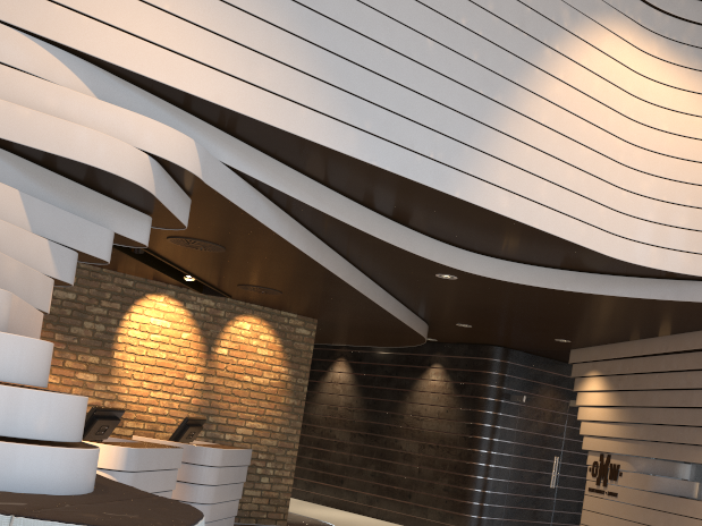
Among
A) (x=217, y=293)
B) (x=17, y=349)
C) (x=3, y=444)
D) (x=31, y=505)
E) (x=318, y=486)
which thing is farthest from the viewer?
(x=318, y=486)

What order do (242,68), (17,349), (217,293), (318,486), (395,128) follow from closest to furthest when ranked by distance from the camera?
(17,349)
(242,68)
(395,128)
(217,293)
(318,486)

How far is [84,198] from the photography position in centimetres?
545

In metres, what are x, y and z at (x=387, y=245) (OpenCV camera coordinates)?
(0.28, -0.13, 7.75)

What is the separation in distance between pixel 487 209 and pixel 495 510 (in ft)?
24.7

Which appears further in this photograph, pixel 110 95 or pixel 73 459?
pixel 110 95

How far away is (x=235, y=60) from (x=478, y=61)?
6.19 feet

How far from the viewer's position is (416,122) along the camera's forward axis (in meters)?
6.50

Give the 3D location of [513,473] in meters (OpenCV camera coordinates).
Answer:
(2.20, 2.83, 13.23)

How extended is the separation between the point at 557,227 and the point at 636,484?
460 centimetres

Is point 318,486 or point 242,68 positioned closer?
point 242,68

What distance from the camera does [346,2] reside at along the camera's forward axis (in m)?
6.13

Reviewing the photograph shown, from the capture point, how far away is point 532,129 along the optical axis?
7.15m

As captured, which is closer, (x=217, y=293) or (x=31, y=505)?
(x=31, y=505)

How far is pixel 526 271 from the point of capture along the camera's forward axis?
8473 millimetres

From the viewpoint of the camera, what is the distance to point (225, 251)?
8103 millimetres

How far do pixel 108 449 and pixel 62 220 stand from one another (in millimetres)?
2425

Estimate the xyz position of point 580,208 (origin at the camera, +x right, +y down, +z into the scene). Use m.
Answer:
(1.69, -0.40, 7.47)

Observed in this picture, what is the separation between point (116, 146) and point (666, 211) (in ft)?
15.1

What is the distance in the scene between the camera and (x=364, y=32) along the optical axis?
6214 mm

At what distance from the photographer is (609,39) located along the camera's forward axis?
771 cm

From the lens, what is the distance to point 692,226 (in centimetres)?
793

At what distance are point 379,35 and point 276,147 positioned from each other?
0.91 meters
